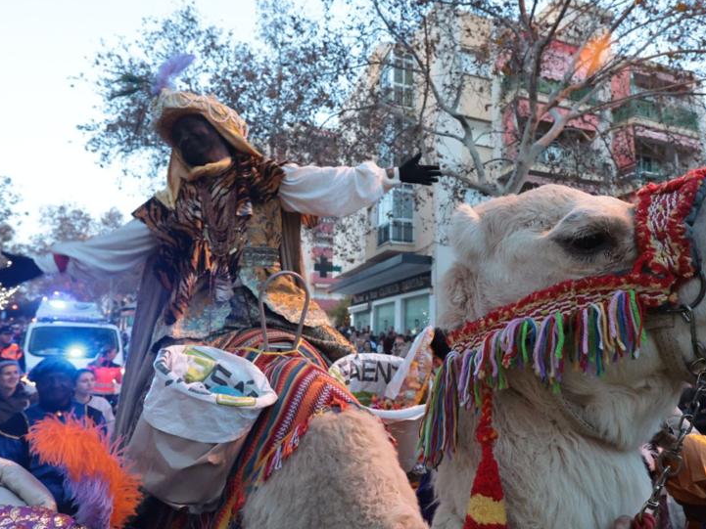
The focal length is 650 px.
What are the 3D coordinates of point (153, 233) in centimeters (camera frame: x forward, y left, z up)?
(374, 115, 18)

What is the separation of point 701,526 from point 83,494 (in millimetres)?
2628

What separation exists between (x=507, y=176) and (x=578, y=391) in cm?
1317

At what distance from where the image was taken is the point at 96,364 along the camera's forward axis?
13555mm

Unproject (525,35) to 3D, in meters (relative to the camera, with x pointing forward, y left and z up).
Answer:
(12.45, -3.35, 4.44)

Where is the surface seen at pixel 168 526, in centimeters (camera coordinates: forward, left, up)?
(275, 78, -111)

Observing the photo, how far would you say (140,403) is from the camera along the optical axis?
3.45 meters

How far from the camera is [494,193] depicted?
1268 cm

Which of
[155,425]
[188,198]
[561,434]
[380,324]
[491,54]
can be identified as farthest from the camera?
[380,324]

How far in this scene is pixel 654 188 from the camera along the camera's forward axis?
1.67 meters

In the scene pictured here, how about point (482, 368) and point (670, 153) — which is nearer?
point (482, 368)

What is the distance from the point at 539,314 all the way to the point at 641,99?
48.4 feet

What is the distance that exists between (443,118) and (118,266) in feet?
49.9

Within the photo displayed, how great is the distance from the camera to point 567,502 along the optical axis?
1.48 meters

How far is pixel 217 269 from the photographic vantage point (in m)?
3.60

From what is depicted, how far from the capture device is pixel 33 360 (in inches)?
552

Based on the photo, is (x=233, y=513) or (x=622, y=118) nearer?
(x=233, y=513)

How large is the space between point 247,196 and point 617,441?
8.70 feet

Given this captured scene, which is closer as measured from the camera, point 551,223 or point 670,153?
point 551,223

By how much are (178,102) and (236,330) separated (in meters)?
1.36

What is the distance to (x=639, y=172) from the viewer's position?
15802mm

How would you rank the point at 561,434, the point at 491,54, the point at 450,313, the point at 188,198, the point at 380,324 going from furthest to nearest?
the point at 380,324 → the point at 491,54 → the point at 188,198 → the point at 450,313 → the point at 561,434

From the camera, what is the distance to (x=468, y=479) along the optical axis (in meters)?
1.68
